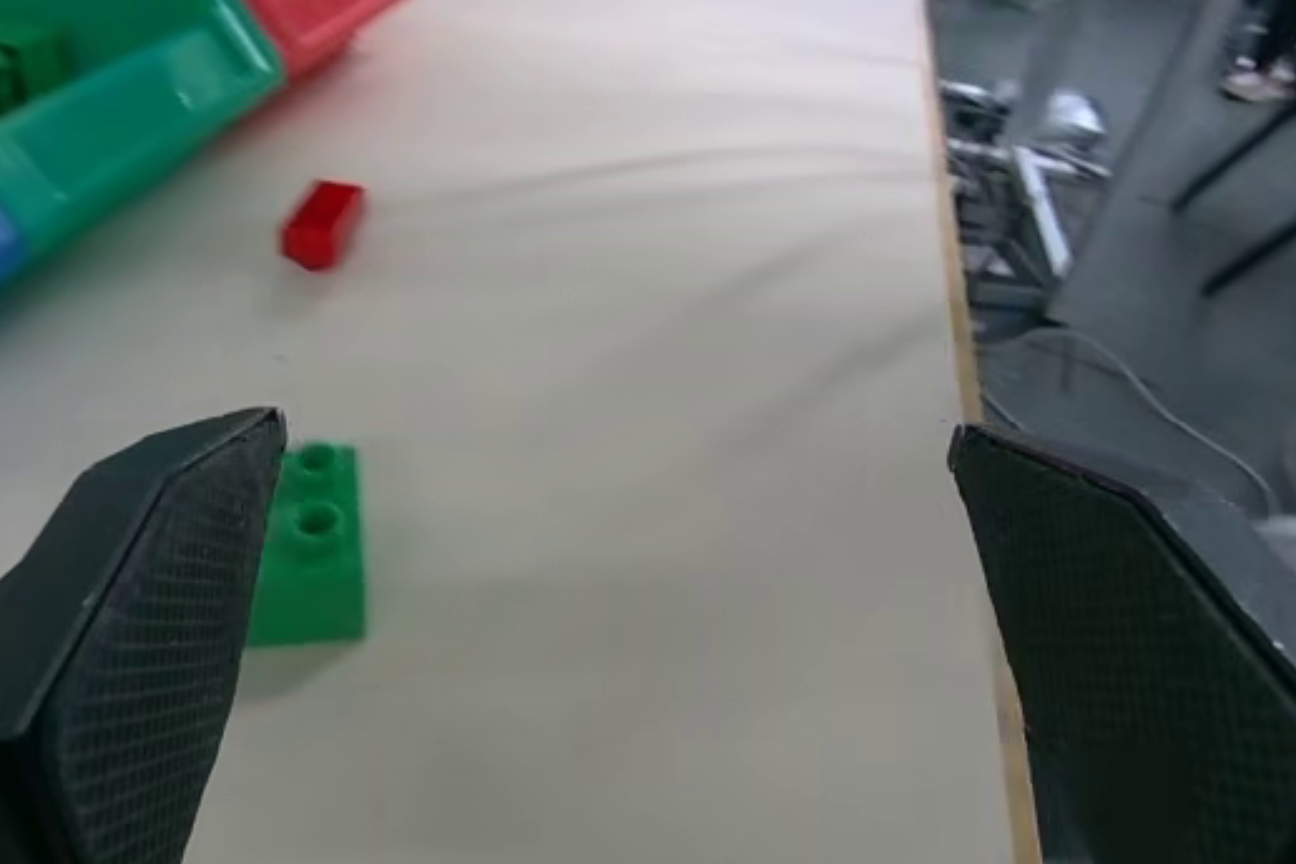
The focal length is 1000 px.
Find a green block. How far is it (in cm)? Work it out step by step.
Position in the image: (312, 563)
Edge pixels: (306, 445), (306, 644)
Span in pixels = 644 − 445 = 199 px
Actual span ≈ 3.6 cm
Depth = focal length × actual span / span in pixels = 1000 × 3.6 / 199 = 18.1 cm
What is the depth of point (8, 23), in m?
0.31
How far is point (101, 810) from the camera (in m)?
0.06
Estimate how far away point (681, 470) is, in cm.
21.9
